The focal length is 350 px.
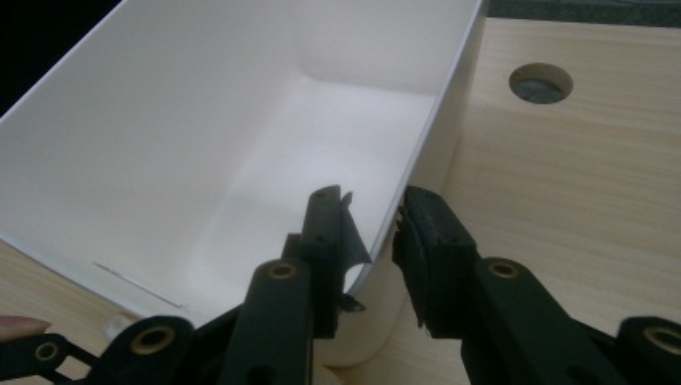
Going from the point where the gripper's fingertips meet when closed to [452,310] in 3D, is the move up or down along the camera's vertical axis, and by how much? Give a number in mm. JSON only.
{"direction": "down", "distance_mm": 19}

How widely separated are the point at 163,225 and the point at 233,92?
116 mm

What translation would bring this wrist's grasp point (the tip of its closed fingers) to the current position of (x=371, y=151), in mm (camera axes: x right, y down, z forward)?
(17, -40, 175)

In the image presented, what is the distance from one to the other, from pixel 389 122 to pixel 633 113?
0.19 metres

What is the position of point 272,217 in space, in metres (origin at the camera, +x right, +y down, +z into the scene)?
(-0.053, 0.020, 0.273)

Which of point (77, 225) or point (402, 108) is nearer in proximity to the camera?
point (77, 225)

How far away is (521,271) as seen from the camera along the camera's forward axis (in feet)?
0.22

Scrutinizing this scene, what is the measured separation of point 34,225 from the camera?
17.6cm

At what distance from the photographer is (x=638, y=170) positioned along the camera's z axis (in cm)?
24.4

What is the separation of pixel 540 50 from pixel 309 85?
214 millimetres

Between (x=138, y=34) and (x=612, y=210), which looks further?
(x=612, y=210)

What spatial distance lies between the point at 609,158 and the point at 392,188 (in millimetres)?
159

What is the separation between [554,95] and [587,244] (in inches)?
5.50

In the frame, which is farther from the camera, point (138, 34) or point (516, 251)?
point (516, 251)

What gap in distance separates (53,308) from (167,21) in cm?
23.4

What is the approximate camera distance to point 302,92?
13.09 inches

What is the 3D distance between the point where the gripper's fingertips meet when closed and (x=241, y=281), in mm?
168

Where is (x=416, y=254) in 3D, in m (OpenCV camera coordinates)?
(0.018, 0.014, 0.080)

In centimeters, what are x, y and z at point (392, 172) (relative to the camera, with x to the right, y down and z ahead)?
(4.2, -1.6, 27.5)

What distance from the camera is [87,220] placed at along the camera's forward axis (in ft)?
0.66

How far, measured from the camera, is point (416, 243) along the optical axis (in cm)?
8.1

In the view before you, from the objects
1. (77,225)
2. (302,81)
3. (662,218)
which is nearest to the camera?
(77,225)

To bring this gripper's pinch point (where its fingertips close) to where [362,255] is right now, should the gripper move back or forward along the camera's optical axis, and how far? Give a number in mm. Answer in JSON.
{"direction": "back", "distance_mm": 28}

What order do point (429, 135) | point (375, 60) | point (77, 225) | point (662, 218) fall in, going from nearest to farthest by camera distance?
point (429, 135) → point (77, 225) → point (662, 218) → point (375, 60)

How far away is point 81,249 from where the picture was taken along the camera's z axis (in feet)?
0.64

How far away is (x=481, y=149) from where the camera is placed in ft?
0.90

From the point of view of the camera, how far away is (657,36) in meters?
0.30
